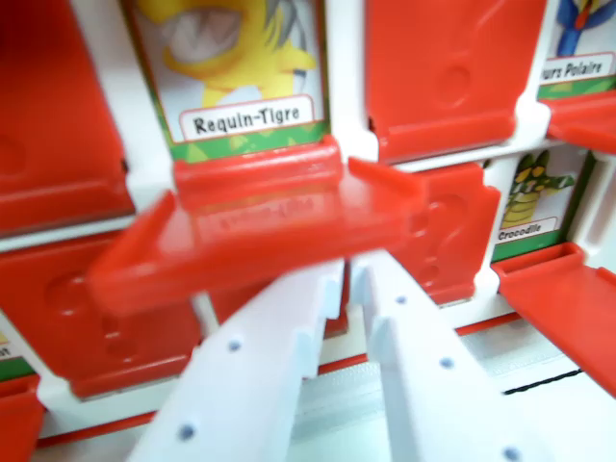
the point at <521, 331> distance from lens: 106 mm
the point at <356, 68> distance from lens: 60 mm
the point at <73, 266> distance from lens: 65 mm
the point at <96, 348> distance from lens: 77 mm
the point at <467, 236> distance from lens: 85 mm
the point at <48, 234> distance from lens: 62 mm
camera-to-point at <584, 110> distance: 72 mm
